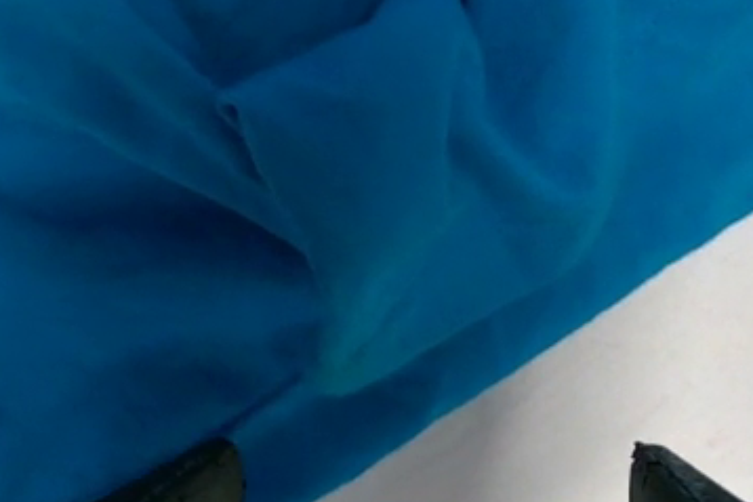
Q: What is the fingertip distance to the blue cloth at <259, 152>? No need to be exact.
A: 6 cm
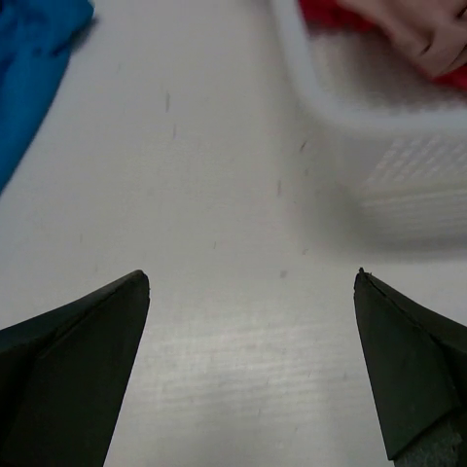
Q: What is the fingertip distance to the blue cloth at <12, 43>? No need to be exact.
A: 36 cm
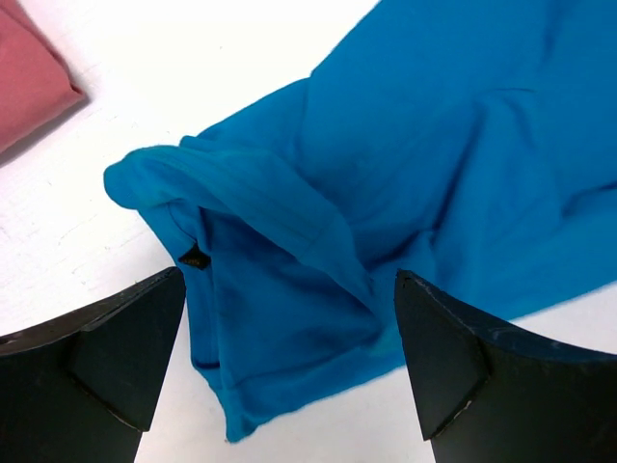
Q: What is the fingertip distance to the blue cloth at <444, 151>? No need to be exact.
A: 13 cm
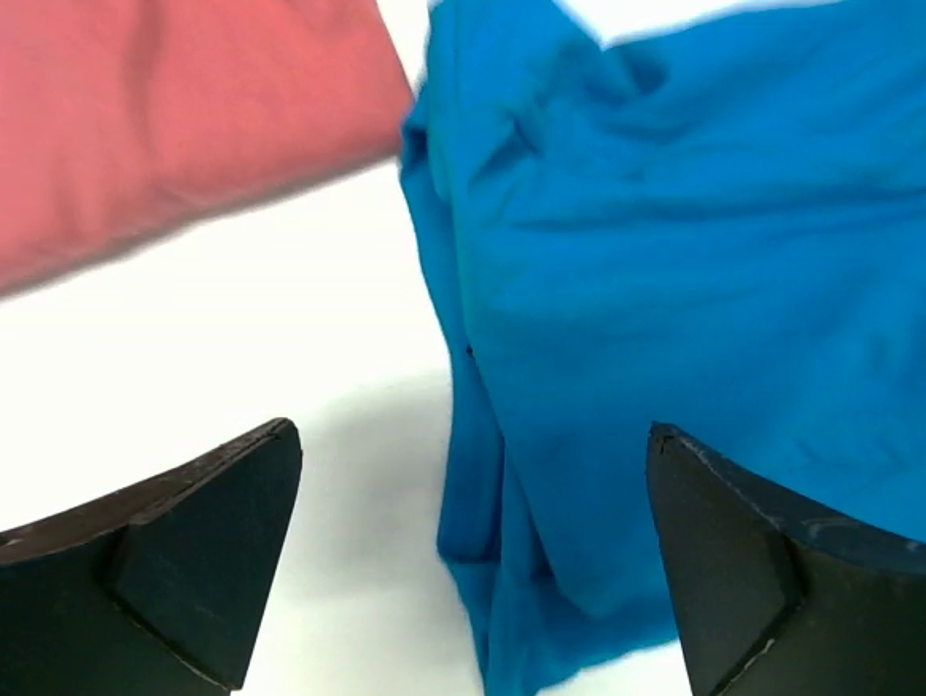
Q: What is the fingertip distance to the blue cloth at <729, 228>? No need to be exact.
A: 12 cm
